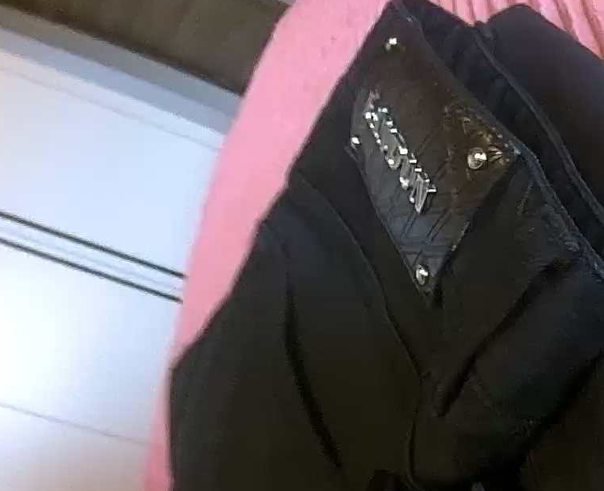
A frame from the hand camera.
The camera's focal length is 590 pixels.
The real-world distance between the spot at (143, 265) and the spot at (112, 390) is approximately 0.3m.
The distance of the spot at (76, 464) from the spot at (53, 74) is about 1.0m.
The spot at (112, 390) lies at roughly 1.4m from the camera.
